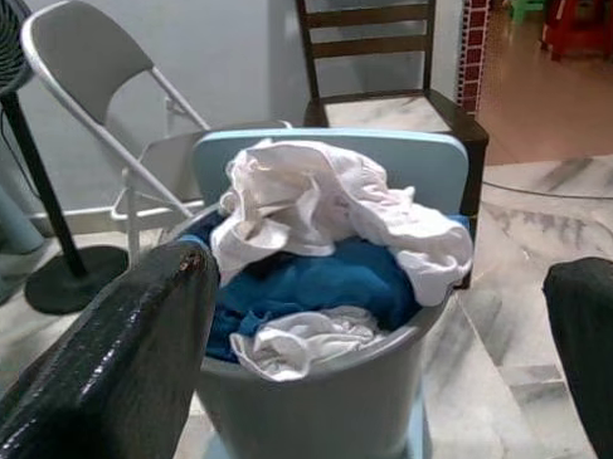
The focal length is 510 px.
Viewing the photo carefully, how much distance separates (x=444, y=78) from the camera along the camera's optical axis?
1.533 m

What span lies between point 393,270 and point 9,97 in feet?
3.840

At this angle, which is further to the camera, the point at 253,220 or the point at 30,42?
the point at 30,42

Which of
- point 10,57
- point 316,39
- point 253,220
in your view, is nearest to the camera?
point 253,220

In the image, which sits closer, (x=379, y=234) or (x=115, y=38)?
(x=379, y=234)

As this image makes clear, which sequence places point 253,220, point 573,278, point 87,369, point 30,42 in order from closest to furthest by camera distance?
point 87,369, point 573,278, point 253,220, point 30,42

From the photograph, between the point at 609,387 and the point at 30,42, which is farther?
the point at 30,42

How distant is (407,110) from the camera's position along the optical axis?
1.308 meters

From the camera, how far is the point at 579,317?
0.280 feet

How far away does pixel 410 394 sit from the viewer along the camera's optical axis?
54.3 cm

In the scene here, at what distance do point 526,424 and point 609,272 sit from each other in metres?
1.072

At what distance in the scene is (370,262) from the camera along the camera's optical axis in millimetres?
454

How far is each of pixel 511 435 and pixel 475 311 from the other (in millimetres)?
368

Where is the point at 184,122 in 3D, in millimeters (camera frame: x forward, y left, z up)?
(1432, 331, 290)

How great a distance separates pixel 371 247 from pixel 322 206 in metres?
0.058

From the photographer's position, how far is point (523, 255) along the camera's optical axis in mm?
1460

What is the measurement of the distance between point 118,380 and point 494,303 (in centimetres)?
135.8

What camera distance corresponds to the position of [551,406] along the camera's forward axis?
3.377ft

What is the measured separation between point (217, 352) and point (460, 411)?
2.567 ft

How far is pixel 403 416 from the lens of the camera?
564mm

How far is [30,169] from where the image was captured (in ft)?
4.458

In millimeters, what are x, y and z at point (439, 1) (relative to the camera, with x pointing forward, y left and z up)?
(1422, -371, 633)

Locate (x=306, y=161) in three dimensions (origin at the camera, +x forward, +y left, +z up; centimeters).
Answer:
(44.0, 0.0, 5.8)
